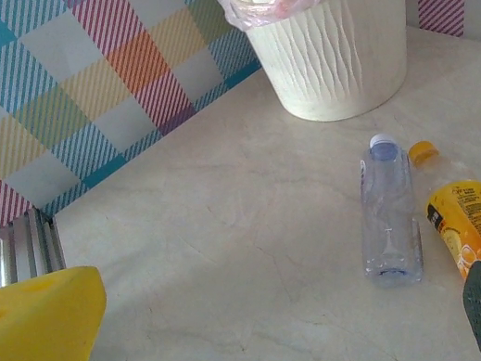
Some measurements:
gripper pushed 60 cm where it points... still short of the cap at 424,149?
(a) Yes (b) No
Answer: (b) No
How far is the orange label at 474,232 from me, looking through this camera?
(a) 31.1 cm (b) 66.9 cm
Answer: (a) 31.1 cm
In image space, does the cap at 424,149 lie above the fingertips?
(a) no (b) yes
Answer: (b) yes
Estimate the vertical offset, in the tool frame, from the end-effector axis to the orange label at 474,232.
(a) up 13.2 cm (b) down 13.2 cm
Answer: (b) down 13.2 cm
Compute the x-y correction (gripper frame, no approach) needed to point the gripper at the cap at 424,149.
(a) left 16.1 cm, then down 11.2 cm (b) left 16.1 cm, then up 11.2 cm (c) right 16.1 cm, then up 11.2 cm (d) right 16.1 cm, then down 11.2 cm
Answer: (d) right 16.1 cm, then down 11.2 cm
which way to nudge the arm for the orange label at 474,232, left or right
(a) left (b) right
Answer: (b) right
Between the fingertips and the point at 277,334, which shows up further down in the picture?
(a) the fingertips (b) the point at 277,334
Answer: (b) the point at 277,334
